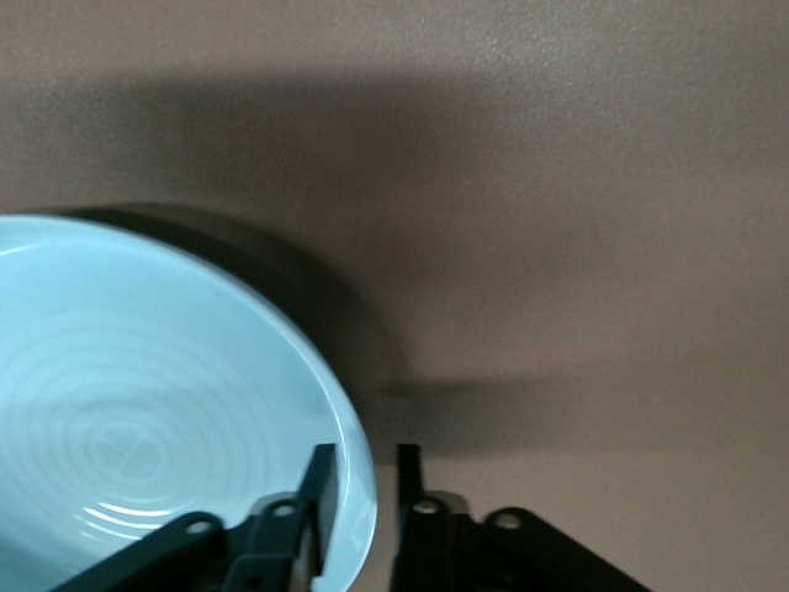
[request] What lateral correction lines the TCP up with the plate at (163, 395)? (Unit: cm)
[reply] left 6.8 cm
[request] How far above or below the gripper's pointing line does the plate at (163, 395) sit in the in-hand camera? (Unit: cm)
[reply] up 2.8 cm
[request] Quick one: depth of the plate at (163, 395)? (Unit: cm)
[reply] around 15.9 cm
